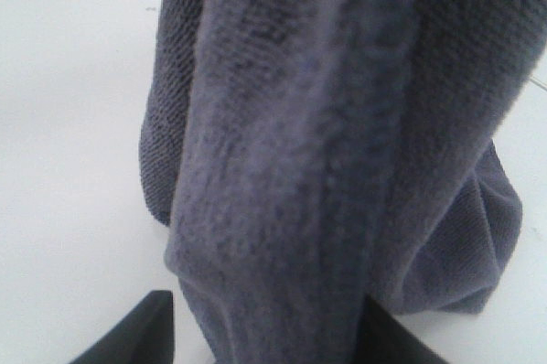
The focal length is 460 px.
Horizontally speaking, is the towel at 323,174 right of the tool tip? Reply YES or NO.
=> YES.
The towel at 323,174 relative to the end effector axis, up/down, as seen from the wrist camera in centimetres? Round it. Reply in plain English.
=> Go 5 centimeters up.
Guess how far the towel at 323,174 is from the lens. Answer in centimetres. Round it. Reply in plain English.
=> The towel at 323,174 sits about 8 centimeters away.
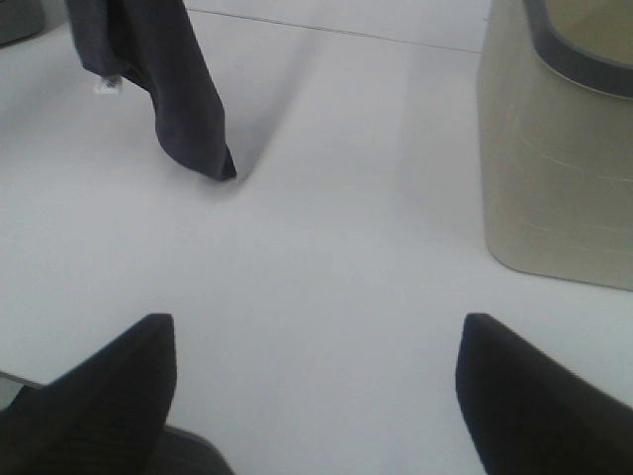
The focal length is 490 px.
Horizontally speaking, is the beige bin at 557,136 right of the tool tip? Reply YES or NO.
=> YES.
Guess how far the beige bin is from the lens. Answer in centimetres. Round it. Reply in plain English.
=> The beige bin sits about 33 centimeters away.
